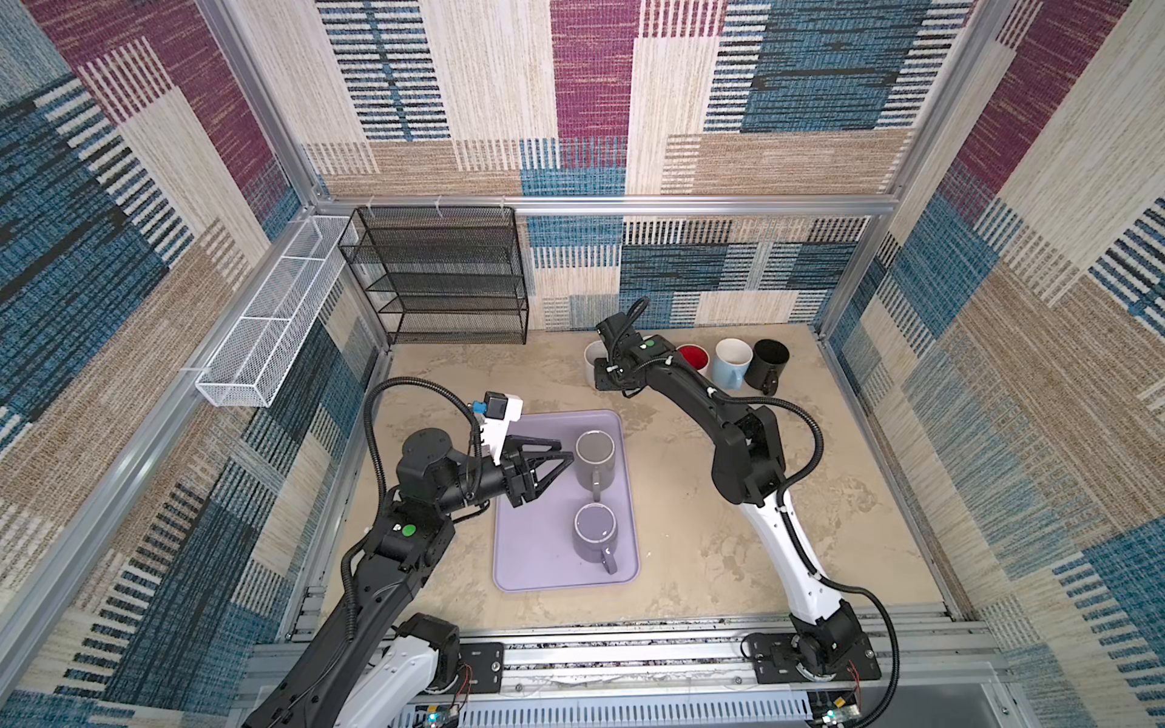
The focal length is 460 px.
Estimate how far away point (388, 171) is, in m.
0.916
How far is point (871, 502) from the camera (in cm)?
93.1
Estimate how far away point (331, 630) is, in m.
0.459
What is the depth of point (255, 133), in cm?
80.5
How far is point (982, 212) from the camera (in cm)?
76.6
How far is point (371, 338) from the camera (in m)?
1.215
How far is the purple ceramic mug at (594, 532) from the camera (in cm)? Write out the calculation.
Opposite edges: (594, 502), (594, 563)
Actual span: about 10.5 cm
Span in the image = 563 - 502 = 61 px
Distance = focal length * actual span / span in the image = 460 * 10.5 / 61 = 79.2 cm
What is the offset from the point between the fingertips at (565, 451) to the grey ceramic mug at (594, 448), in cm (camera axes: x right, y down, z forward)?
4.7, 2.8, 20.7
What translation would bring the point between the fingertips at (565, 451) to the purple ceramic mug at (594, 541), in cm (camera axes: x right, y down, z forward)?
4.5, 17.5, 12.0
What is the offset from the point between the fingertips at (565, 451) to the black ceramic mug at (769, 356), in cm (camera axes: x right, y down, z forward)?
44.6, -15.6, 37.1
